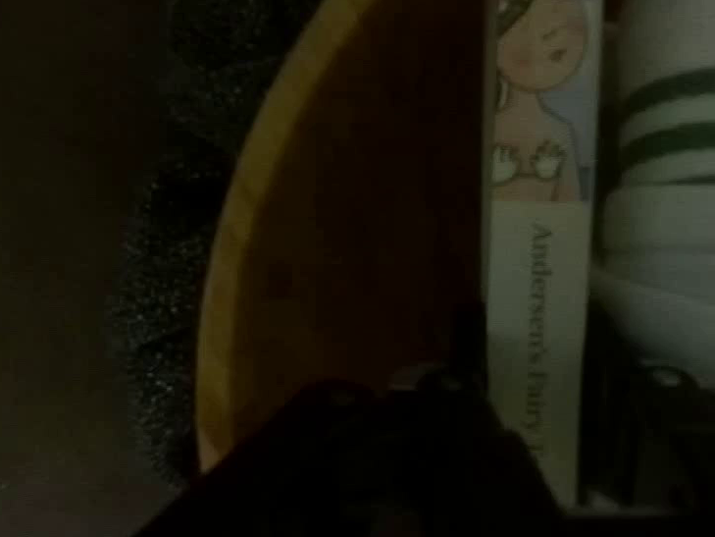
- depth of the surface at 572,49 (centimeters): 13.8
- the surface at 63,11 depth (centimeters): 27.9
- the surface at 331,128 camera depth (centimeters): 15.0
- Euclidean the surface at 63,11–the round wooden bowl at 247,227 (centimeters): 19.1
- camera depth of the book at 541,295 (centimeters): 14.3
